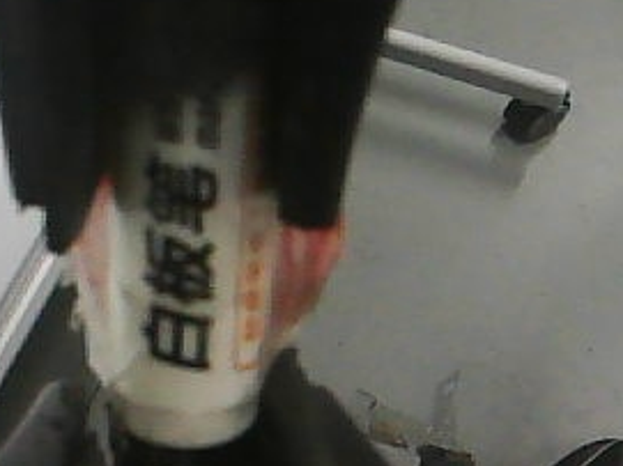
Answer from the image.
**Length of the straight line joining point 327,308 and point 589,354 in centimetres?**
26.9

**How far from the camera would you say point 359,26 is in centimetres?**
9.7

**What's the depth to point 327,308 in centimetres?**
121.9

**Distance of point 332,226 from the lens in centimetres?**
11.2

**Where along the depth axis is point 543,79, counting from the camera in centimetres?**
125.4

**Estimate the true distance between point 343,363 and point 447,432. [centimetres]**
12.4

